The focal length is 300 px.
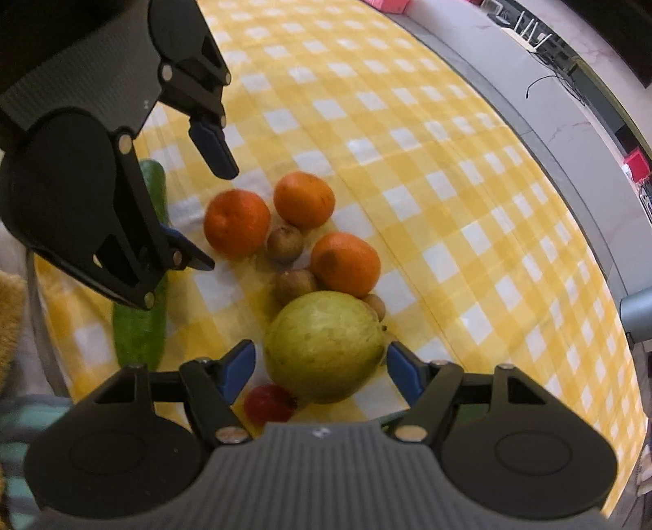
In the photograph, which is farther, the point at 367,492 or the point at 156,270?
the point at 156,270

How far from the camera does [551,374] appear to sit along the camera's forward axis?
0.239 m

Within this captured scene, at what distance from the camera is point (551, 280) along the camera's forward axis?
27.6cm

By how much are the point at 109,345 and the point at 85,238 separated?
0.134 meters

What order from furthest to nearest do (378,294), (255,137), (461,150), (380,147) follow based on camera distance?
(461,150) → (380,147) → (255,137) → (378,294)

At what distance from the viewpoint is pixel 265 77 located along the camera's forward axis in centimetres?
27.8

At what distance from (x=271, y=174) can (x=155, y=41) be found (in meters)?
0.159

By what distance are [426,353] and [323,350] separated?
0.376 feet

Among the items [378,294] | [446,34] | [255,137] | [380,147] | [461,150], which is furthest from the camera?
[446,34]

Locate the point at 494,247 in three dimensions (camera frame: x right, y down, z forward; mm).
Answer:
(170, -27, 267)

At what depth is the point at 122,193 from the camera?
0.306 ft

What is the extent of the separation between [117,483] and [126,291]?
7.7 cm

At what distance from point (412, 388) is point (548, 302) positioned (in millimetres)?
269

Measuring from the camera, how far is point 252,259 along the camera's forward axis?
212 mm

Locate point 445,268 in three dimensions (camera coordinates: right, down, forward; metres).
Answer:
(0.104, -0.006, 0.246)

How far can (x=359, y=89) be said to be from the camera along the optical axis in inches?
11.83

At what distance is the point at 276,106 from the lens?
265 millimetres

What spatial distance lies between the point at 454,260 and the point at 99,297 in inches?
11.31

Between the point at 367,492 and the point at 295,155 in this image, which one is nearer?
the point at 367,492

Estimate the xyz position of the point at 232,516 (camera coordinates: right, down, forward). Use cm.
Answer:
(-1.4, 3.6, 3.4)

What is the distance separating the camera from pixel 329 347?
0.138m

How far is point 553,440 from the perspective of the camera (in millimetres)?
44
